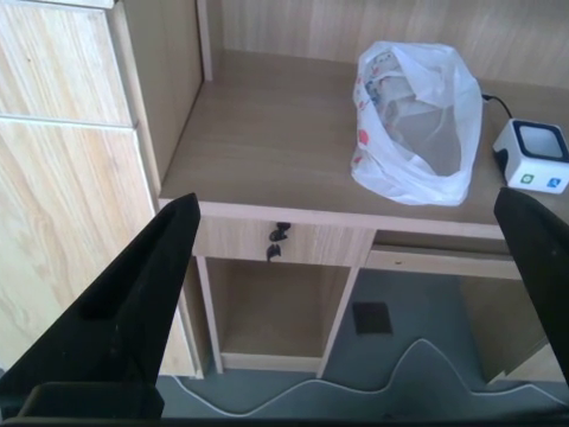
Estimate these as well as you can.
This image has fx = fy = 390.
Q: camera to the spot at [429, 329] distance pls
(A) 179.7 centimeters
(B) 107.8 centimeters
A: B
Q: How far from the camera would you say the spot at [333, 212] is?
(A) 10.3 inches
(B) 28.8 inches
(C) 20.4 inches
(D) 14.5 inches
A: C
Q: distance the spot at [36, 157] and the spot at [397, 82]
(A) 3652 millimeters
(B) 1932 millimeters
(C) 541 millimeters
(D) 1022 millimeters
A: C
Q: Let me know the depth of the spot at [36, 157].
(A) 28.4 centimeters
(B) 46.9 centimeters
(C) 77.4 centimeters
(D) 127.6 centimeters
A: B
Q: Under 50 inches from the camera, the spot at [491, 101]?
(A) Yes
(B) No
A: A
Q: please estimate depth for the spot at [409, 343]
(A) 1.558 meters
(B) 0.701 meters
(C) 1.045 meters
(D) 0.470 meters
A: C
